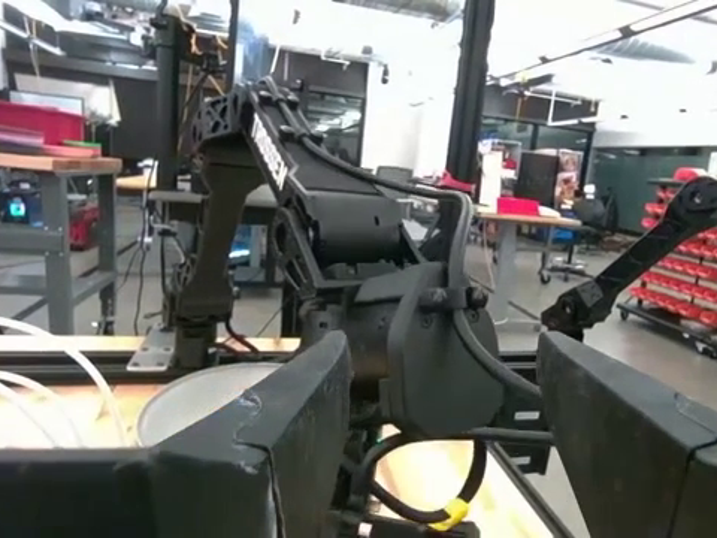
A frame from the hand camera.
Q: Depth to the spot at (x=199, y=501), please.
A: Somewhere near 4.4 centimetres.
Q: depth from camera for the spot at (x=390, y=251)
A: Close to 30.0 centimetres.
Q: Depth of the spot at (x=637, y=490) from the viewer?
A: Around 6.6 centimetres.
Q: How far into the scene is the spot at (x=462, y=398), counting from the camera?
A: 22.1 centimetres, roughly.
Q: From where this photo was taken, how far away is the spot at (x=315, y=224)?
A: Somewhere near 27.8 centimetres.
